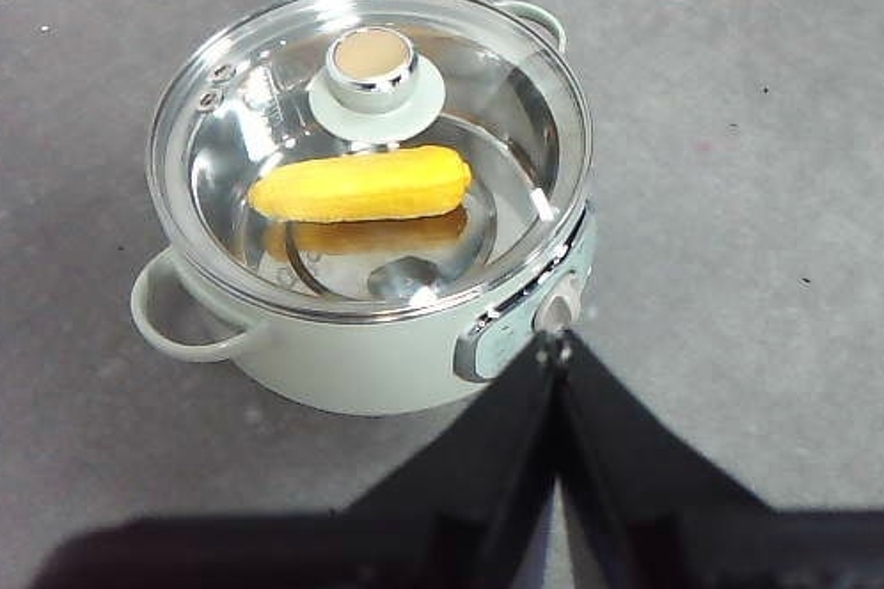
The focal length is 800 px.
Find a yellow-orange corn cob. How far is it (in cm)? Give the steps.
Position in the image: (361, 185)
Opposite edges: (249, 202), (471, 176)
Size in the image = √((471 - 249)² + (202 - 176)²) = 224 px
Actual size ≈ 13.6 cm
Depth = focal length · actual size / size in the image = 800 · 13.6 / 224 = 48.6 cm
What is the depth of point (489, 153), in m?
0.561
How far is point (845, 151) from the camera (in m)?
0.646
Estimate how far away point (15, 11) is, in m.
0.679
